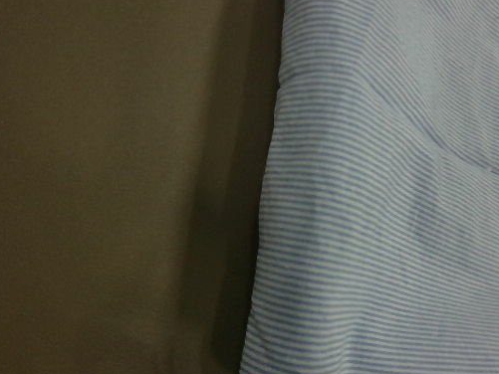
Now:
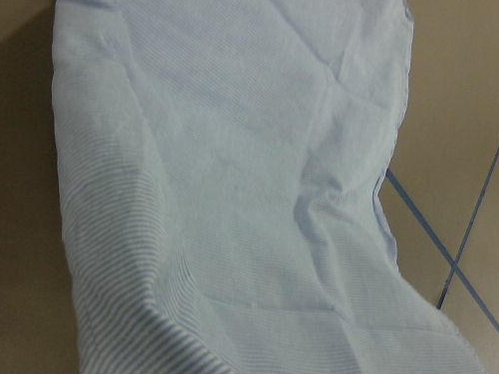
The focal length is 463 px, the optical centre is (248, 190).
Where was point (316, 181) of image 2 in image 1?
out of view
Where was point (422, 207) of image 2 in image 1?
out of view
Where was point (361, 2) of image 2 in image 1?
out of view
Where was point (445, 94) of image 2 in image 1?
out of view
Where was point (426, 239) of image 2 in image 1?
out of view
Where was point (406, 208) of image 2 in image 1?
out of view
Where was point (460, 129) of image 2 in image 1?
out of view
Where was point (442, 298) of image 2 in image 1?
out of view
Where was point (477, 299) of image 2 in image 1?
out of view
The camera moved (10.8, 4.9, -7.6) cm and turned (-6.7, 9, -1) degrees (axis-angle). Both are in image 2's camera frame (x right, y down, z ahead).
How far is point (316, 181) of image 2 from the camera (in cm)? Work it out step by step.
Match in image 1: out of view, so can't triangulate
Depth by eye ~ 40.7 cm
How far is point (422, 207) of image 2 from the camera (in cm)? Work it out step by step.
Match in image 1: out of view, so can't triangulate
Depth by eye ~ 57.8 cm
